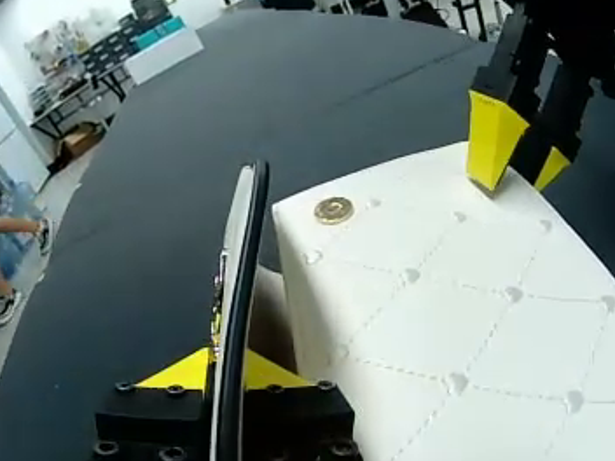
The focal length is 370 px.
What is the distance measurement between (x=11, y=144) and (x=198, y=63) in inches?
165.85

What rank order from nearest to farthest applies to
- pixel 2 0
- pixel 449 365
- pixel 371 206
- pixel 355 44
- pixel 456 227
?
1. pixel 449 365
2. pixel 456 227
3. pixel 371 206
4. pixel 355 44
5. pixel 2 0

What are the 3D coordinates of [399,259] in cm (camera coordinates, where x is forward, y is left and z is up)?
(15.1, -3.9, -1.2)

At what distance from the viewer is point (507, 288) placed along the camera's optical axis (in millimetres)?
125

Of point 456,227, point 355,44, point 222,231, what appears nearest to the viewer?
point 456,227

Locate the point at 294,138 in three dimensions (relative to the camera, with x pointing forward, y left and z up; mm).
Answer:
(411, 13, 103)

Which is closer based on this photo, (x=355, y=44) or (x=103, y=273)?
(x=103, y=273)

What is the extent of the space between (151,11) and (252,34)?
4237 millimetres

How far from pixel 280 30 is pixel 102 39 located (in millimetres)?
4792

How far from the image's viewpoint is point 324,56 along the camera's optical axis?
613 millimetres

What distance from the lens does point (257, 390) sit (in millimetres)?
89

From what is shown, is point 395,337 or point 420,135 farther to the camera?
point 420,135

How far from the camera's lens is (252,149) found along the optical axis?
42.8 cm

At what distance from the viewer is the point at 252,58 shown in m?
0.817

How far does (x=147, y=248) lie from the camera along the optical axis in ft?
1.134

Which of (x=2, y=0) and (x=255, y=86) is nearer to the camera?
(x=255, y=86)

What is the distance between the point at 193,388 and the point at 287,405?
0.084 ft

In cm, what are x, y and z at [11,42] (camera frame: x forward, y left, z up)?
(371.7, 430.7, 293.2)

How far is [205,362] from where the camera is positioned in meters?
0.102

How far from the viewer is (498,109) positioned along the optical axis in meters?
0.150

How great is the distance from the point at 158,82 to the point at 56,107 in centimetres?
445.8

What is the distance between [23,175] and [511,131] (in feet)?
16.351

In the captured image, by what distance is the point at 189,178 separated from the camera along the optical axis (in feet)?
1.417
